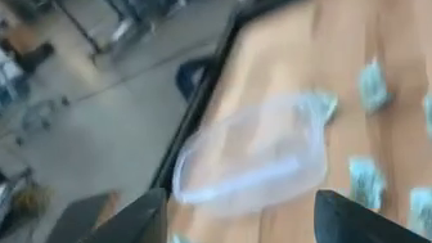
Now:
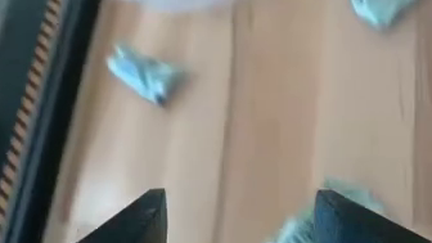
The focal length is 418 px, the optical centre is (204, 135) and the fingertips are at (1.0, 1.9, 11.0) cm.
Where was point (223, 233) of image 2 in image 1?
out of view
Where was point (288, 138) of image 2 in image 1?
out of view
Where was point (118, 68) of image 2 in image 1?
out of view
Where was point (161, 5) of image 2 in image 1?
[210, 210]
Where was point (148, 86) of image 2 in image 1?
out of view
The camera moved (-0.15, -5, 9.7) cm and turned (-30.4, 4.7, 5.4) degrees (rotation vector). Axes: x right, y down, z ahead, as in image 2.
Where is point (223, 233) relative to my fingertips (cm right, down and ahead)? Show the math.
In image 1: out of view, so can't triangulate
Depth by eye ≈ 21.2 cm
Right of the camera = (x - centre x) × depth / focal length = (223 - 204) × 21.2 / 418 = 1.0 cm
Down from the camera = (y - centre y) × depth / focal length = (233 - 135) × 21.2 / 418 = 5.0 cm
From the fingertips = (right, down, depth) - fingertips = (1.0, 5.0, 21.2) - (1.0, 1.9, 11.0) = (0.0, 3.1, 10.2) cm
Would closing now pinch that exact spot? no
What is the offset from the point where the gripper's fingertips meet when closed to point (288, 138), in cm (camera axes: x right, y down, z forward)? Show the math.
In image 1: out of view, so can't triangulate
Depth by eye ≈ 20.8 cm
Right of the camera = (x - centre x) × depth / focal length = (288 - 204) × 20.8 / 418 = 4.2 cm
Down from the camera = (y - centre y) × depth / focal length = (138 - 135) × 20.8 / 418 = 0.1 cm
From the fingertips = (right, down, depth) - fingertips = (4.2, 0.1, 20.8) - (1.0, 1.9, 11.0) = (3.2, -1.8, 9.8) cm
Would closing now pinch that exact spot? no
